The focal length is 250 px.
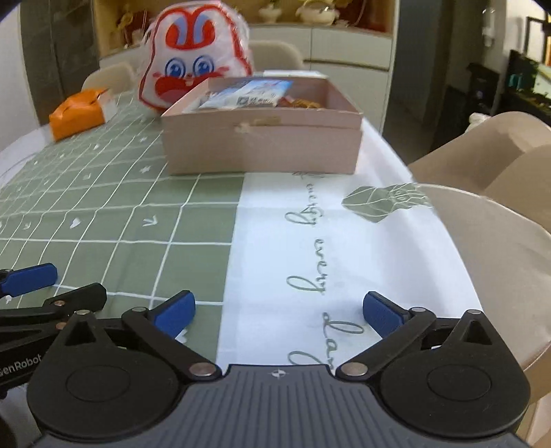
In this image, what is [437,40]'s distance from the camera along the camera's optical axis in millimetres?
1771

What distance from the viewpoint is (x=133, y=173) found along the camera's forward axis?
0.872 feet

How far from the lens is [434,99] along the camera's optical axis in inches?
87.13

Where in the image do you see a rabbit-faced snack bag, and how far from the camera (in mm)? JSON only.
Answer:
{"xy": [193, 59], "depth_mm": 331}

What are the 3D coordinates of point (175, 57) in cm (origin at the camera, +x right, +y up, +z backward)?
(-16.8, 28.3, -32.2)

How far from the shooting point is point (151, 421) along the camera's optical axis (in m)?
0.035

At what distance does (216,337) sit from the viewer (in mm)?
134

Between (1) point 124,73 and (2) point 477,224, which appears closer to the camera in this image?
(2) point 477,224

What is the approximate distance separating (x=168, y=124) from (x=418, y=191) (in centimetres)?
24.9

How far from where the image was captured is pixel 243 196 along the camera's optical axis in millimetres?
227

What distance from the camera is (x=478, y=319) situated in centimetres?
6.6

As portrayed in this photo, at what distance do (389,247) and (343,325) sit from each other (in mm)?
74

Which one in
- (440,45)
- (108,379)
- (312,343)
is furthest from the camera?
(440,45)

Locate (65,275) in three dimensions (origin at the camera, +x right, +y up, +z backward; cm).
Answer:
(-17.7, -3.7, -15.7)

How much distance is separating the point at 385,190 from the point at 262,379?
0.215 meters

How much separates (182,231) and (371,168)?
0.656 feet

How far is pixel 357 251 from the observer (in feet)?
0.592

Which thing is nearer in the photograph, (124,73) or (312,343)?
(312,343)

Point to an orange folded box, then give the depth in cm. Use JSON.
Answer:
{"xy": [78, 114], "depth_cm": 38.8}

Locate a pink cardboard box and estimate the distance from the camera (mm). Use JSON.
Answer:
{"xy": [262, 145], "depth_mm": 237}
